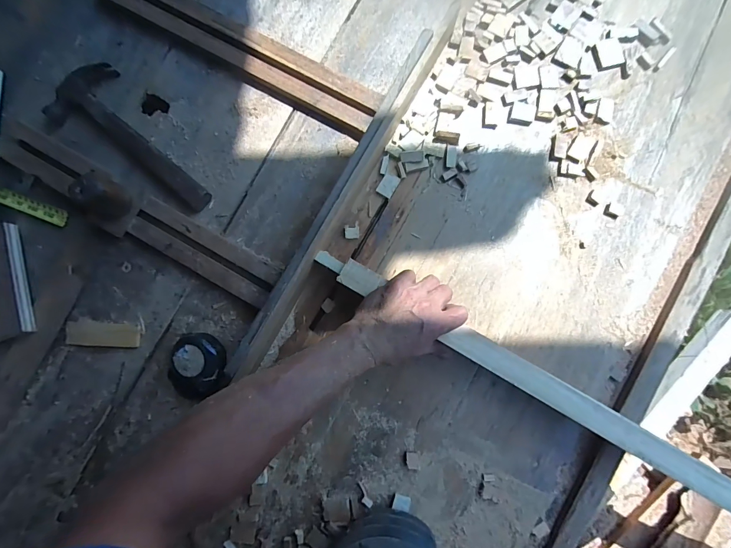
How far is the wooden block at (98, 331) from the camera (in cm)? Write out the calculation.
Edge pixels: (65, 331), (141, 336)
Physical span ≈ 10.2 cm
Span in pixels = √((141 − 65)² + (336 − 331)²) = 76 px
Focal length ≈ 350 px
Depth = focal length × physical span / span in pixels = 350 × 10.2 / 76 = 47.0 cm
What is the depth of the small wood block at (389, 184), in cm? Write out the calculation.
Edge pixels: (394, 175), (382, 196)
Physical span ≈ 3.3 cm
Span in pixels = √((394 − 382)² + (196 − 175)²) = 24 px
Depth = focal length × physical span / span in pixels = 350 × 3.3 / 24 = 48.1 cm
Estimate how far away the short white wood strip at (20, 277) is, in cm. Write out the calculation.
Edge pixels: (9, 222), (29, 333)
Physical span ≈ 15.4 cm
Span in pixels = √((29 − 9)² + (333 − 222)²) = 113 px
Depth = focal length × physical span / span in pixels = 350 × 15.4 / 113 = 47.7 cm
